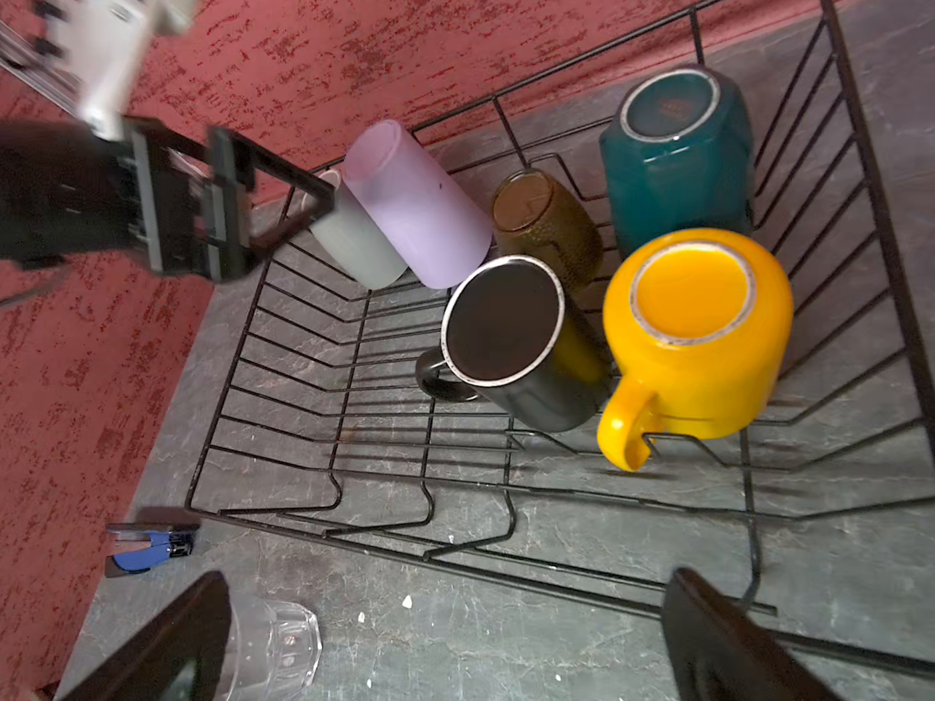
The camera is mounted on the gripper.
(1) Scanning the photo from the right edge inward, does the yellow mug at x=697, y=307 show up later than the black mug at x=524, y=355?
Solution: No
(2) Would a rightward swipe starting at the black mug at x=524, y=355, as seen by the camera, head toward the yellow mug at x=697, y=307?
Solution: Yes
